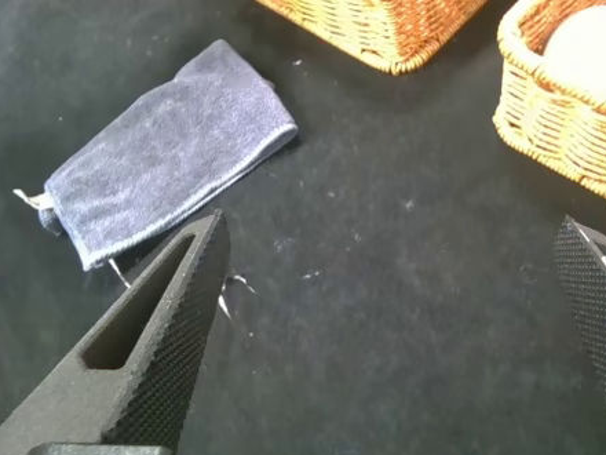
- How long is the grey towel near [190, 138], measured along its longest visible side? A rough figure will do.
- approx. 17 cm
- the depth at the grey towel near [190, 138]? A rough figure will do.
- approx. 31 cm
